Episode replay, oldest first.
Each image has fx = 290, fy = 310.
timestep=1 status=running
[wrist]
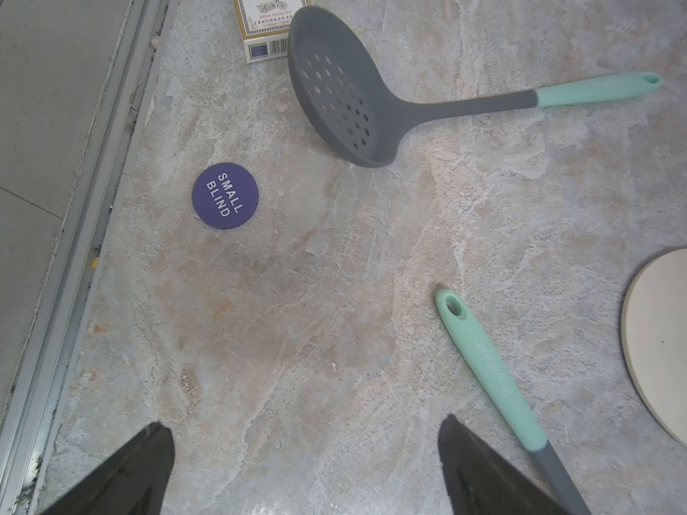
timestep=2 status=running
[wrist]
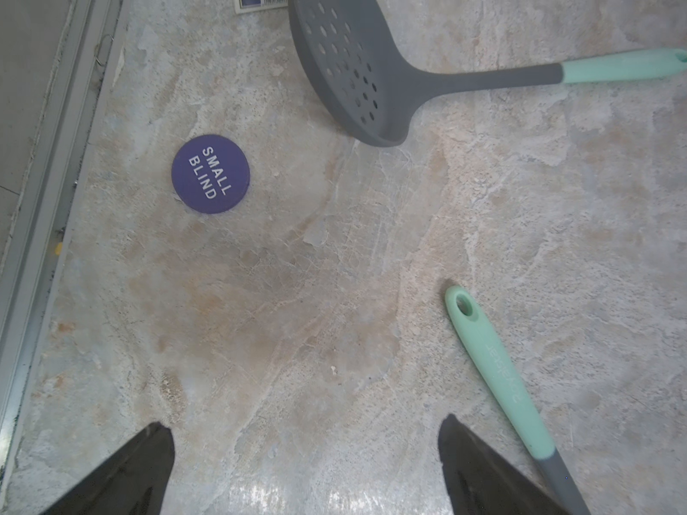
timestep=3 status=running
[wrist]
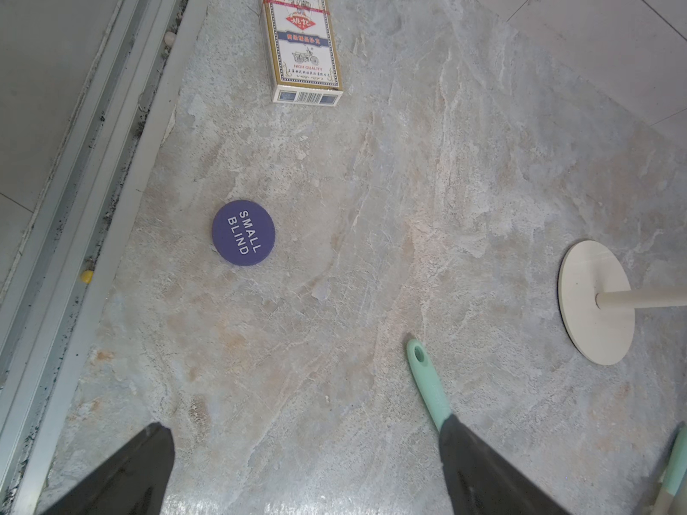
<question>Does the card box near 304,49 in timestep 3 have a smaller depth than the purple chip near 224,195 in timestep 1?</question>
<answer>No</answer>
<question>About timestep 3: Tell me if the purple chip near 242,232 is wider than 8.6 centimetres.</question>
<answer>No</answer>
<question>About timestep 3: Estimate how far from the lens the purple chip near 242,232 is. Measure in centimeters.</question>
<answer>21.6</answer>
